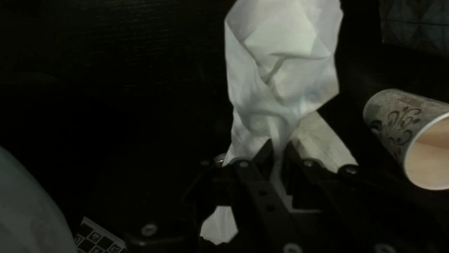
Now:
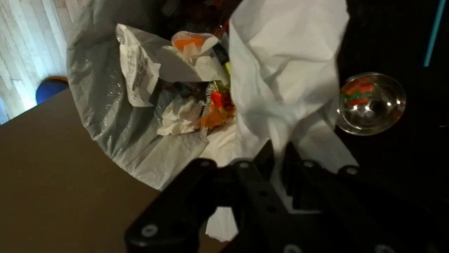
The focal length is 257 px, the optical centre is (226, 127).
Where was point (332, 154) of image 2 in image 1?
moved
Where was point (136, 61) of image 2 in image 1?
out of view
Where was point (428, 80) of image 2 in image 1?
hidden
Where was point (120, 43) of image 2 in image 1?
out of view
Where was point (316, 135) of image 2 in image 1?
moved
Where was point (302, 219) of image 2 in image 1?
on the gripper
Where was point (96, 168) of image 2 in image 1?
out of view
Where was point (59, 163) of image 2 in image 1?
out of view
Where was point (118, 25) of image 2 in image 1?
out of view
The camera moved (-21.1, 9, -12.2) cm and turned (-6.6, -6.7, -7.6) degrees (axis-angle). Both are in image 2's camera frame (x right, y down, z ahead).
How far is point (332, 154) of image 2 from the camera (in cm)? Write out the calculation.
Same point in image 1: it moved, so can't triangulate
Depth by eye ~ 16.8 cm
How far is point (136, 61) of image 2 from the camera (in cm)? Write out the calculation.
Same point in image 1: out of view, so can't triangulate
Depth by eye ~ 27.0 cm
